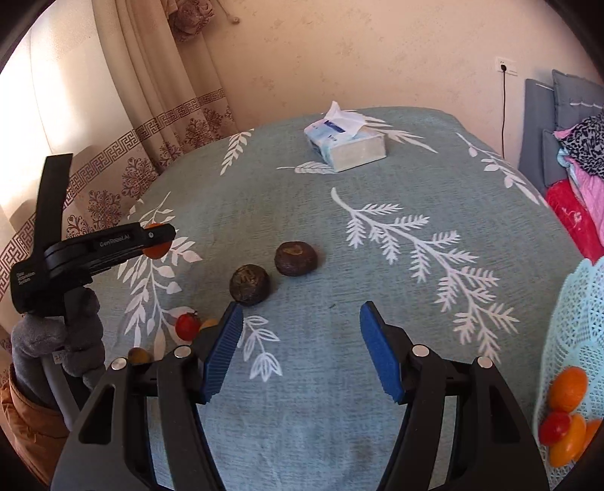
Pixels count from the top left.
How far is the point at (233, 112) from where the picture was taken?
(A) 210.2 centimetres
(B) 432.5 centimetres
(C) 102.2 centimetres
C
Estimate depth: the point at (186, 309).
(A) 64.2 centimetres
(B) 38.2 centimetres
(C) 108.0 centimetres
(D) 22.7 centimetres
D
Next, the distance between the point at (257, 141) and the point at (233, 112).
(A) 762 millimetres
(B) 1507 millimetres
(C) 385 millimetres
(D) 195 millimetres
A
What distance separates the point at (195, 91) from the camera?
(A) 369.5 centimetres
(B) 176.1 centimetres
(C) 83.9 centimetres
C
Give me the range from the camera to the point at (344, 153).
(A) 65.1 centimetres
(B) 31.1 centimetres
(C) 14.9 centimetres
B
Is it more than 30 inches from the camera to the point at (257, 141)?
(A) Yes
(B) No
B
